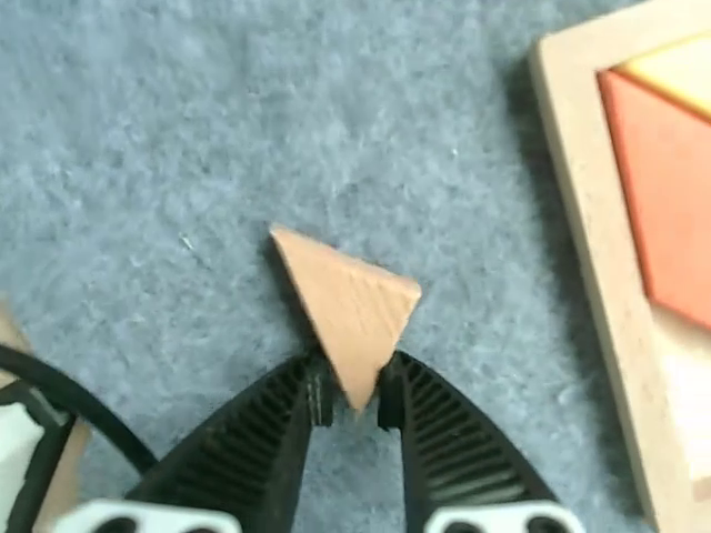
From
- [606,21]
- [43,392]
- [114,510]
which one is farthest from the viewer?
[43,392]

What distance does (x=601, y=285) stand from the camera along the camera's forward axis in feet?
0.35

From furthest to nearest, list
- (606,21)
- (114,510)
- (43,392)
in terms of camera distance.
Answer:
(43,392) → (606,21) → (114,510)

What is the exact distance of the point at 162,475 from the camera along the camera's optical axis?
0.265 feet

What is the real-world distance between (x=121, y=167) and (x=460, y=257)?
0.08 metres

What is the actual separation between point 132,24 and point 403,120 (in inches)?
2.38

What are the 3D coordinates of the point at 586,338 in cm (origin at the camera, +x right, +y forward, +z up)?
(5.1, 11.7, -1.7)

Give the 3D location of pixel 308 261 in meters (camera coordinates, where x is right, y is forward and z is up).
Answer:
(-0.012, 0.104, 0.001)

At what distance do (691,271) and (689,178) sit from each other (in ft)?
0.06

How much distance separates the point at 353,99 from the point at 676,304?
0.263 feet

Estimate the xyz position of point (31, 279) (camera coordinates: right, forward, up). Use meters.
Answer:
(-0.078, 0.117, -0.003)

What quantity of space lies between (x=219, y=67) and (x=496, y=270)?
0.07 m

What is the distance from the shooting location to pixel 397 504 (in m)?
0.13

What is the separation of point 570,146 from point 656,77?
0.065 ft

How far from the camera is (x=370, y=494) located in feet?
0.41

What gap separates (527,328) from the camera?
0.384 feet

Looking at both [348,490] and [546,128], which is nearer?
[546,128]

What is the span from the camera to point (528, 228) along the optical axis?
112 millimetres

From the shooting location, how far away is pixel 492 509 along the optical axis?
75 mm

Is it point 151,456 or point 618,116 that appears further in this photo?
point 151,456

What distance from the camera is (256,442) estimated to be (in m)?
0.09

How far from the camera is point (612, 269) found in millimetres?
105

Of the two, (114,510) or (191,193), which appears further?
(191,193)
